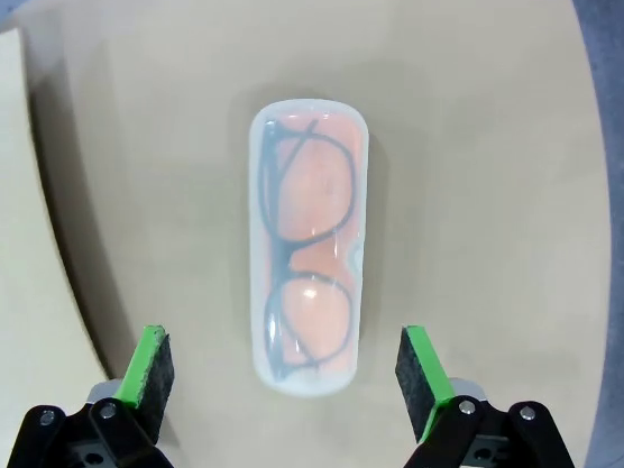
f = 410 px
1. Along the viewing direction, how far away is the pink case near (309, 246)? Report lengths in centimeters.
23.5 centimeters
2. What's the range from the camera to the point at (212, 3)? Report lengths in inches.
8.2 inches
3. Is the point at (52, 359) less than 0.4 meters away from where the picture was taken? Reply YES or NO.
YES
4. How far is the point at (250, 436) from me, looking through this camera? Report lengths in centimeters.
27.4 centimeters
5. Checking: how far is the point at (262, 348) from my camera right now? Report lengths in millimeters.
254 millimeters
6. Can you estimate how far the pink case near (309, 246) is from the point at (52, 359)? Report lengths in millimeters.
184 millimeters
